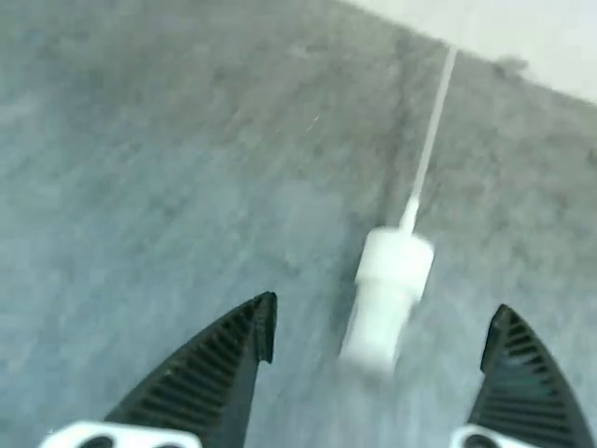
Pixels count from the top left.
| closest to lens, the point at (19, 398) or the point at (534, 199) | The point at (19, 398). |
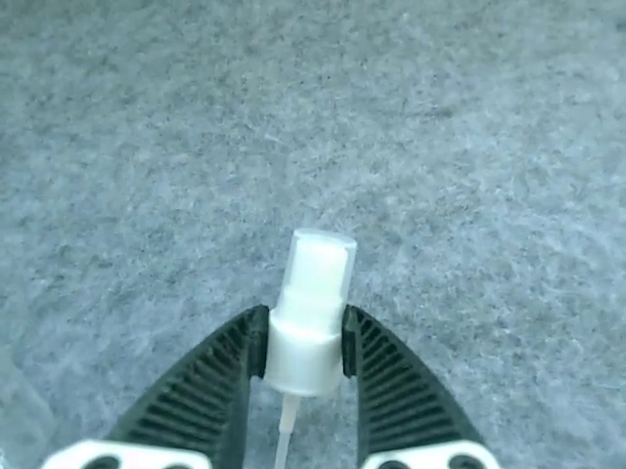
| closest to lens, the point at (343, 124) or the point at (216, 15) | The point at (343, 124). |
